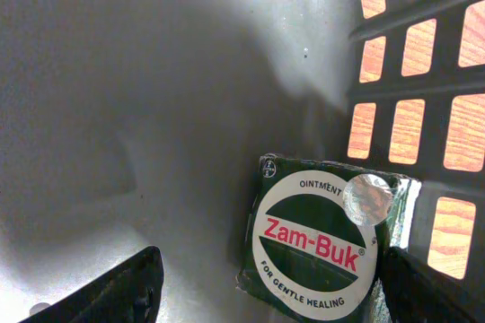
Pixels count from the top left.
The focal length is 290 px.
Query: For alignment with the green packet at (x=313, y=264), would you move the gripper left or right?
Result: right
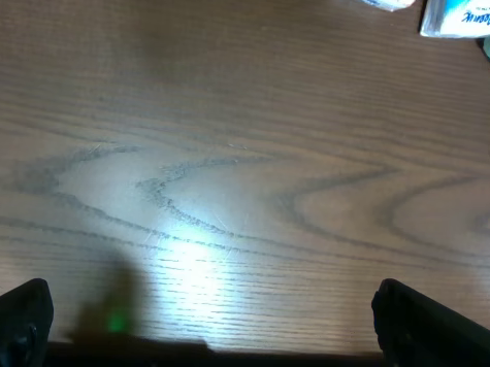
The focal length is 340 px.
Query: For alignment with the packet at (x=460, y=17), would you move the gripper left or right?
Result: right
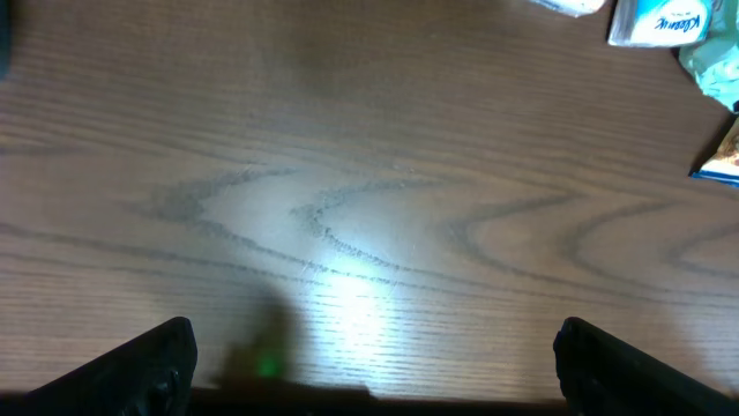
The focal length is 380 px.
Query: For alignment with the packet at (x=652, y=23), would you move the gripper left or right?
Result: right
